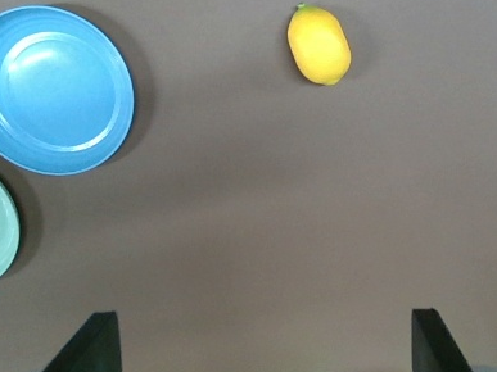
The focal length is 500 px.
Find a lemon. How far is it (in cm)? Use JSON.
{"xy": [317, 41], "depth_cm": 49.9}
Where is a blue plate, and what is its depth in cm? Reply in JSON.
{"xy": [46, 86], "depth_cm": 57.6}
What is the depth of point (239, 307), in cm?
65.5
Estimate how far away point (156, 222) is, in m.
0.629
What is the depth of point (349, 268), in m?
0.637
